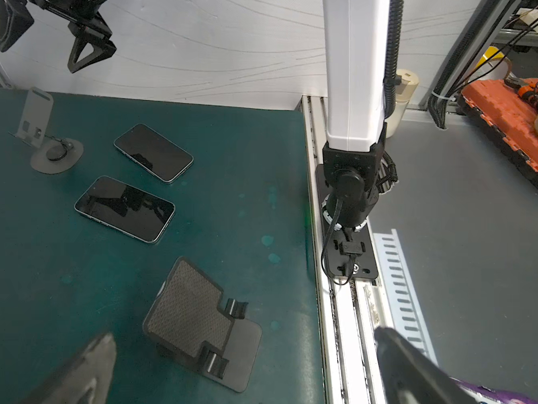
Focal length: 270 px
> How wide must the gripper open to fit around the phone at (114, 203)? [centimeters]
7.0 centimetres
> What depth would a depth sensor at the camera report for the phone at (114, 203)? [centimeters]
42.6 centimetres
